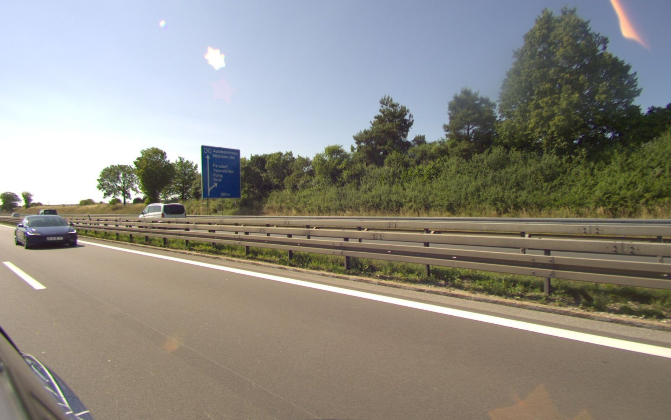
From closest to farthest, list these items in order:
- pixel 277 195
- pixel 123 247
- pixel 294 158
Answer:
1. pixel 123 247
2. pixel 277 195
3. pixel 294 158

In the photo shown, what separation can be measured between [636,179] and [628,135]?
4.45 meters

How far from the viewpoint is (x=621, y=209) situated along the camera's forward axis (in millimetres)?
18402

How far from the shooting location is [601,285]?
516 centimetres

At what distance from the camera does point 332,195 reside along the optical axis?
109ft

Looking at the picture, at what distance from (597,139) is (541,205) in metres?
8.88

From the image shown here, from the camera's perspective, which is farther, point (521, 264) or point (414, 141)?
point (414, 141)

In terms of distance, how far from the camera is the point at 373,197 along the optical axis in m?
28.9

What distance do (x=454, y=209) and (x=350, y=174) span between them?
1151 cm

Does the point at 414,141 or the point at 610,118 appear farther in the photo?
the point at 414,141

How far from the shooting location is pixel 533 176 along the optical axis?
2246 centimetres

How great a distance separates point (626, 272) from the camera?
14.7ft

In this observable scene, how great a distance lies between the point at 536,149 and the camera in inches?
963

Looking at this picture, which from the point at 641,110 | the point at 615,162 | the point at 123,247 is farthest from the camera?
the point at 641,110

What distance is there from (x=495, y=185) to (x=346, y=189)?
44.2ft

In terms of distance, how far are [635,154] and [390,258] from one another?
20973 millimetres

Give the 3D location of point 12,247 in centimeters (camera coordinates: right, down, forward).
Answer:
(-1459, 174, 1603)

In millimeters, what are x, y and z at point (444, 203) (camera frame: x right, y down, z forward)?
(7943, -334, 24204)

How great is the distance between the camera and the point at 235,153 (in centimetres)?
4350

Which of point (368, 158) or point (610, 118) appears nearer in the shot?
point (610, 118)

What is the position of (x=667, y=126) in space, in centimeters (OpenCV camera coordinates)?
(2011, -479, 2081)

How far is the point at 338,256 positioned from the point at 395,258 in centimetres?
230

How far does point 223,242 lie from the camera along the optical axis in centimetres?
1096
